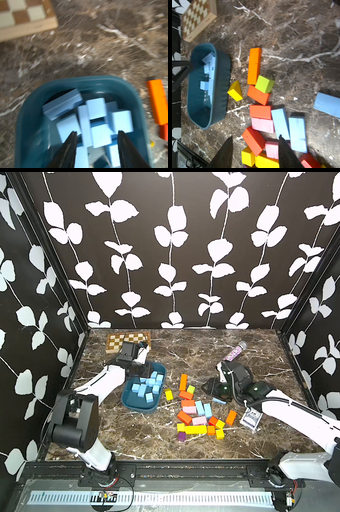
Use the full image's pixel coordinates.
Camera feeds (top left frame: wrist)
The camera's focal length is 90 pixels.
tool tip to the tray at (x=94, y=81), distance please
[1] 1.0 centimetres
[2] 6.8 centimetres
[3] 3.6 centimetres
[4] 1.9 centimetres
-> 2
